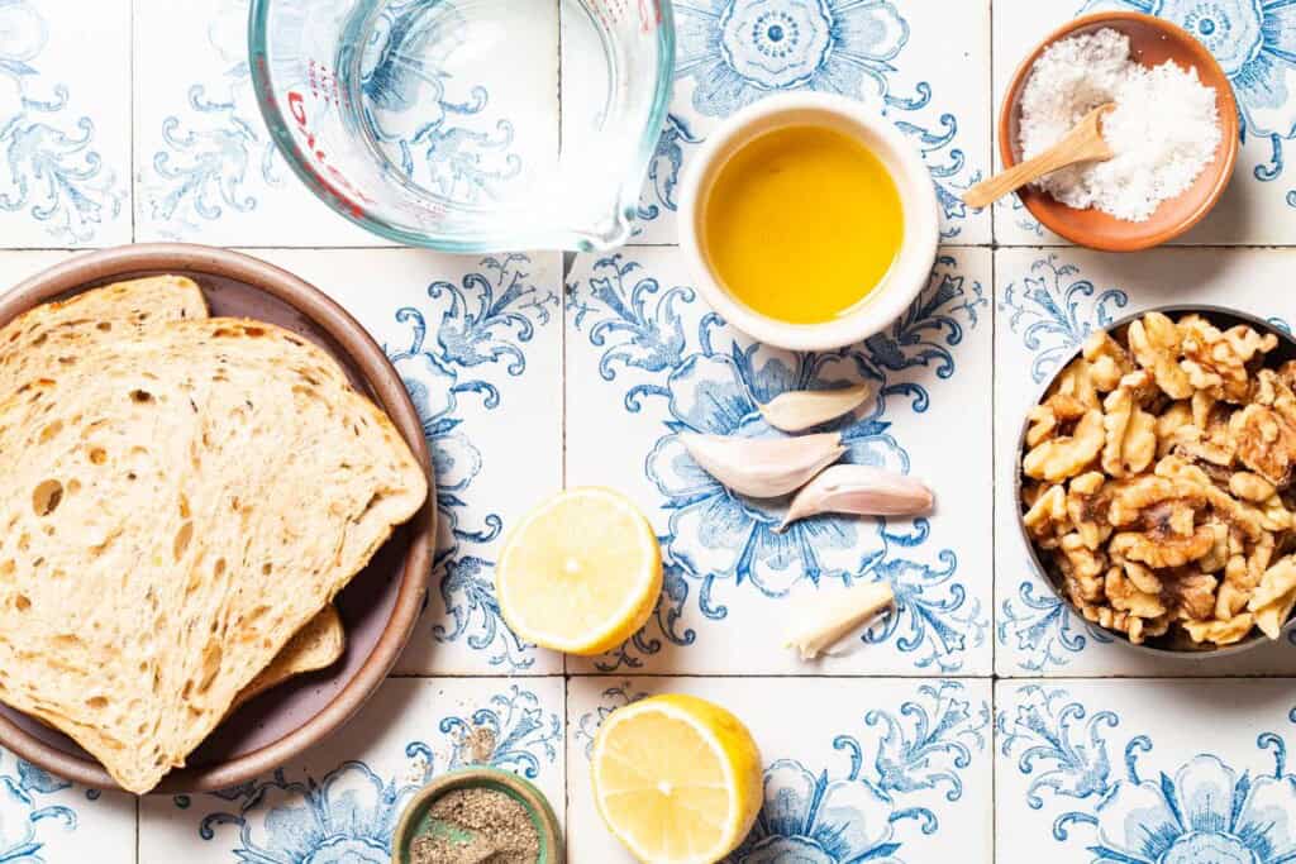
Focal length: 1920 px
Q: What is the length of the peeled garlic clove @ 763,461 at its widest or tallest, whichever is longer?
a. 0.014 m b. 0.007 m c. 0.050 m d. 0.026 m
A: c. 0.050 m
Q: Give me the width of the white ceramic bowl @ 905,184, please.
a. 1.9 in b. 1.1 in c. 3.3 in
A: c. 3.3 in
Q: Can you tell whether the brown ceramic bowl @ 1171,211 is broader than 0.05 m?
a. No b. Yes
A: b. Yes
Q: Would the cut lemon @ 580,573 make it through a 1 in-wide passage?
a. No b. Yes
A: a. No
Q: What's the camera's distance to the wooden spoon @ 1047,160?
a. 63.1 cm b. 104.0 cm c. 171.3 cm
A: a. 63.1 cm
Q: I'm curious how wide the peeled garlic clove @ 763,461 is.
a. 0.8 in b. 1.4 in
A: a. 0.8 in
